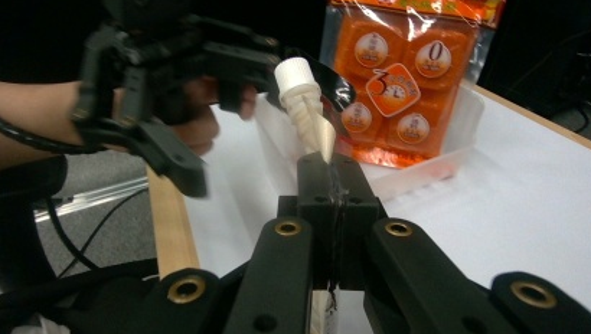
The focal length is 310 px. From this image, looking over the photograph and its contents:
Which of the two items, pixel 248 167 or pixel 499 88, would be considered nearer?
pixel 248 167

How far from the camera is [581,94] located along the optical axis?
149.7cm

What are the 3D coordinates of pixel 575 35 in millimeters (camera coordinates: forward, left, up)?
(1175, -1049, 494)

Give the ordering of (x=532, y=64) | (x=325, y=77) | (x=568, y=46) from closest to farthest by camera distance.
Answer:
(x=325, y=77) < (x=568, y=46) < (x=532, y=64)

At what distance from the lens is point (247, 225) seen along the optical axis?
34.0 cm

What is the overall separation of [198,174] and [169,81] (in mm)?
85

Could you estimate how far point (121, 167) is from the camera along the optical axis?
4.801ft

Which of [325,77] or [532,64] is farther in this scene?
[532,64]

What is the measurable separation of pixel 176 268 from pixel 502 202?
1.166 ft

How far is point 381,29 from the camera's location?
1.125ft

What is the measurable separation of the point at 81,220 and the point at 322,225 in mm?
1440

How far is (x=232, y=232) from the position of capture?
0.333m

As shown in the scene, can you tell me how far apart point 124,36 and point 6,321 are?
11.47 inches

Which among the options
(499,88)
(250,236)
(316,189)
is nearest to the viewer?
(316,189)

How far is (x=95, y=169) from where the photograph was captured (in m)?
1.464

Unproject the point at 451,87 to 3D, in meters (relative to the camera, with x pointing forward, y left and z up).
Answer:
(0.350, -0.175, 0.090)

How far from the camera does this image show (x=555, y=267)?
286mm

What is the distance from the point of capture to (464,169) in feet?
1.276

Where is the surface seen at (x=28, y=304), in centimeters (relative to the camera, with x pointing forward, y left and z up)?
(30.3, 26.3, -13.5)

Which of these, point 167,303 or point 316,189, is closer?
point 167,303

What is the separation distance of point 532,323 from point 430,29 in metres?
0.347

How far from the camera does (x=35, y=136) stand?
0.886 ft

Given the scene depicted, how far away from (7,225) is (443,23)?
1.785ft
